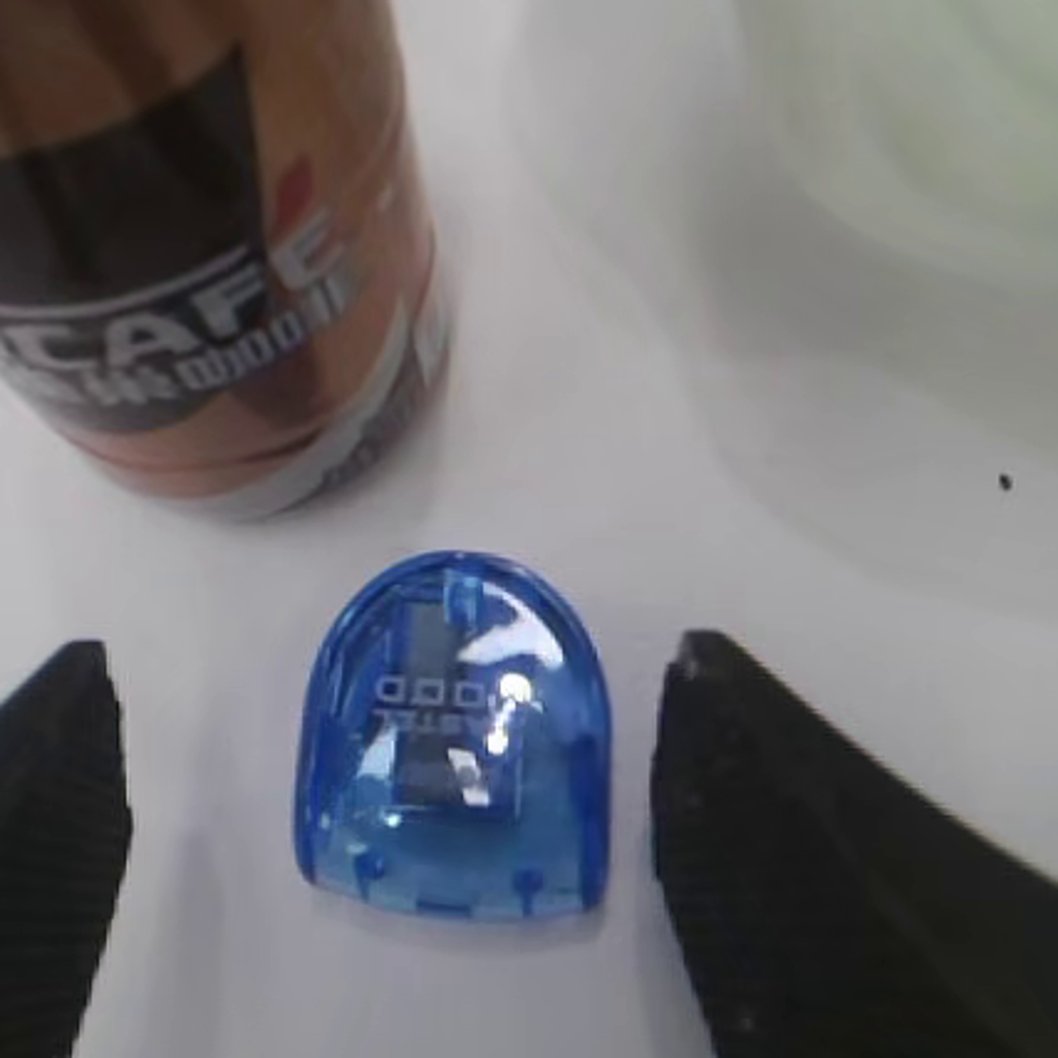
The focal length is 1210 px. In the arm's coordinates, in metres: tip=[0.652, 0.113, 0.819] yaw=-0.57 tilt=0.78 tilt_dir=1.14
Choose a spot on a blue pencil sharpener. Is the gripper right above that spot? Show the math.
Blue pencil sharpener: at (454, 737)
Going straight down, the gripper lands at: (404, 697)
Offset right in the image: about 0.006 m
Offset up in the image: about -0.004 m
Image right, in the arm's axes = (cos(yaw), sin(yaw)) = (cos(-0.57), sin(-0.57)) = (0.842, -0.540)
Image up, in the arm's axes = (-sin(yaw), cos(yaw)) = (0.540, 0.842)
Move = offset right * image right + offset up * image up = 0.006 * (0.842, -0.540) + (-0.004) * (0.540, 0.842) = (0.003, -0.007) m
Target = tip + move = (0.652, 0.113) + (0.003, -0.007) = (0.655, 0.106) m
Distance to move = sqrt(0.003^2 + (-0.007)^2) = 0.008 m
Lined up (within 0.02 m)? 0.008 < 0.02, so yes
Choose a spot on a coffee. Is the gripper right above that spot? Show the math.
Coffee: at (142, 192)
Going straight down, the gripper lands at: (404, 697)
Offset right in the image: about -0.014 m
Offset up in the image: about 0.034 m
Image right, in the arm's axes = (cos(yaw), sin(yaw)) = (cos(-0.57), sin(-0.57)) = (0.842, -0.540)
Image up, in the arm's axes = (-sin(yaw), cos(yaw)) = (0.540, 0.842)
Move = offset right * image right + offset up * image up = -0.014 * (0.842, -0.540) + 0.034 * (0.540, 0.842) = (0.007, 0.036) m
Target = tip + move = (0.652, 0.113) + (0.007, 0.036) = (0.659, 0.149) m
Distance to move = sqrt(0.007^2 + 0.036^2) = 0.037 m
Lined up (within 0.02 m)? 0.037 >= 0.02, so no
